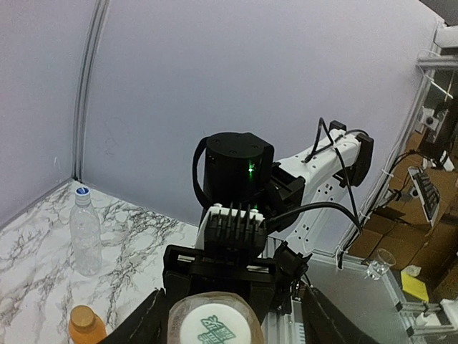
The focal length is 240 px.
> Should an alarm that triggers when the bottle at (84, 223) is left of the gripper in the camera view stay silent?
no
> Which wording, closer to or farther from, turns 'the white cap at (215, 322) is ___ the lens than the bottle at (84, 223)' into a correct statement?
closer to
> Which side should I shove the bottle at (84, 223) from, left or right, so it slides out of the frame across the closer side edge?
right
> Rebuilding this photo as paper cutout layers, should the white cap at (215, 322) be placed behind the bottle at (84, 223)?
no
